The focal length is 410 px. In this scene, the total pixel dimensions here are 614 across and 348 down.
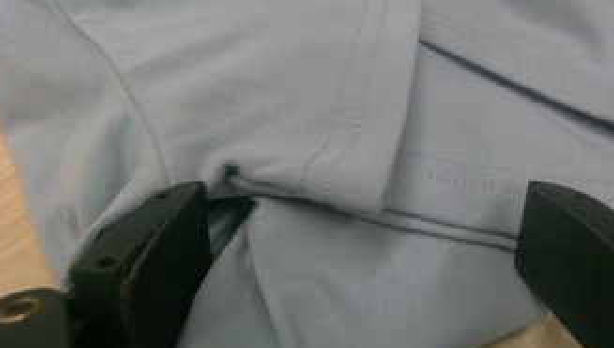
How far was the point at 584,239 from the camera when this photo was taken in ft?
0.22

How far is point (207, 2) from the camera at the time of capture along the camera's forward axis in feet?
0.44

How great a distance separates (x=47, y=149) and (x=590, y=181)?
0.13 metres

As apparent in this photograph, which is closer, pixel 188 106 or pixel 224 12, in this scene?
pixel 188 106

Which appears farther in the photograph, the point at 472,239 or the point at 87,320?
the point at 472,239

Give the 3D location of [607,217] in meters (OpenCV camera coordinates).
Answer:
(0.053, 0.008, 0.069)

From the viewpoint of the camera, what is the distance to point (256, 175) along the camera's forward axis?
8.9cm

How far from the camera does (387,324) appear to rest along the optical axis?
0.08 m

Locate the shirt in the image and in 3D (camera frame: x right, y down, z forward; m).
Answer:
(320, 94), at (0.003, -0.019, 0.100)

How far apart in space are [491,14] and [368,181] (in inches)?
3.49

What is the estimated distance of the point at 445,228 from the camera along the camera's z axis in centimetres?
8.9

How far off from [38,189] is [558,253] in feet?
0.38

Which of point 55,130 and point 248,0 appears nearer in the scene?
point 55,130

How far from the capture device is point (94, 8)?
129 mm

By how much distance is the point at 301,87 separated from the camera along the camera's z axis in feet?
0.33

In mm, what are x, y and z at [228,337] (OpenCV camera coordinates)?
(-15, 30, 76)

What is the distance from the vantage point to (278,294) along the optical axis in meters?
0.08
